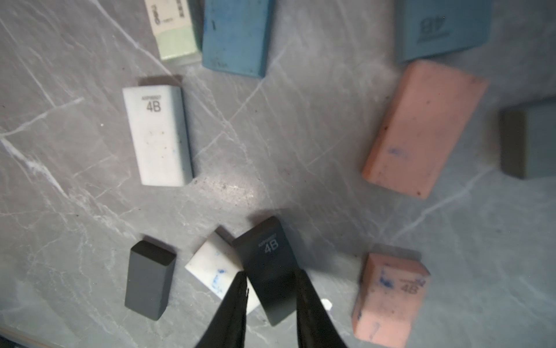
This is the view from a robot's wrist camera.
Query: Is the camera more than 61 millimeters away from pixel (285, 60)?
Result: yes
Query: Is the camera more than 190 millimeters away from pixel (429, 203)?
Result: no
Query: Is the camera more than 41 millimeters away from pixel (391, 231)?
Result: yes
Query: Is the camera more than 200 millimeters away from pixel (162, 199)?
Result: no
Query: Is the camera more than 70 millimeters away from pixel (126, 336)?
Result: yes
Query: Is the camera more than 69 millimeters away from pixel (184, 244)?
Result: yes
